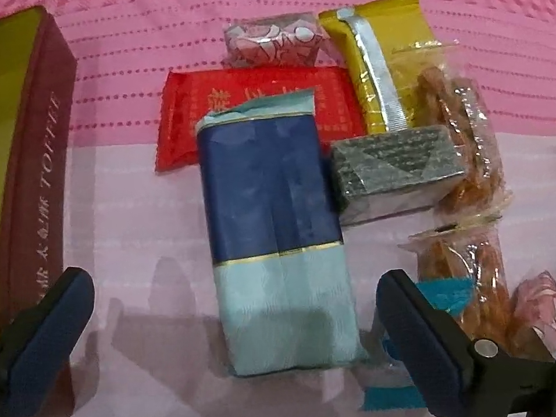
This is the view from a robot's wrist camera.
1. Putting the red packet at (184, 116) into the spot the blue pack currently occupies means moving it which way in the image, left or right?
right
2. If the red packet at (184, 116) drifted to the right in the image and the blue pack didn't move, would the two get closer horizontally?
yes
